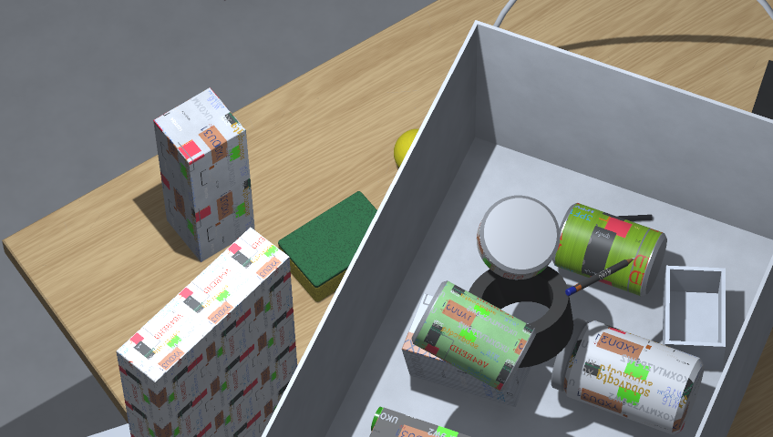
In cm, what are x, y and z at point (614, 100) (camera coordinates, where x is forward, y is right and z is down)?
(330.4, 24.8, -12.8)

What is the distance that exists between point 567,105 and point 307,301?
0.359 meters

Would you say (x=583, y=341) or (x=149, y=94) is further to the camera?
(x=149, y=94)

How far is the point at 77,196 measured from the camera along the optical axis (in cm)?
435.0

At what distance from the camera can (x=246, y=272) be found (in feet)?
9.895

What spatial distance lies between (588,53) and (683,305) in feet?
1.180

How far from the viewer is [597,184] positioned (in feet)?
11.283

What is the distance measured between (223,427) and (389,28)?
0.629 m

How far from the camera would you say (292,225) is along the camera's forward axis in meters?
3.419

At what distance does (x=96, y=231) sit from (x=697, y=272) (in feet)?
2.210

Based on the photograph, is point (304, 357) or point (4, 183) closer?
point (304, 357)

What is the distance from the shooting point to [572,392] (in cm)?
324.3

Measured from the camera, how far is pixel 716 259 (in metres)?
3.383

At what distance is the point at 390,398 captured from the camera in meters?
3.292

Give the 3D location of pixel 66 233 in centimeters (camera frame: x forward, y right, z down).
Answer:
(341.7, -35.9, 1.7)

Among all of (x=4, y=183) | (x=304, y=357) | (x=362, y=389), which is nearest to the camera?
(x=304, y=357)

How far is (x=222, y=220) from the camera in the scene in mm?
3356
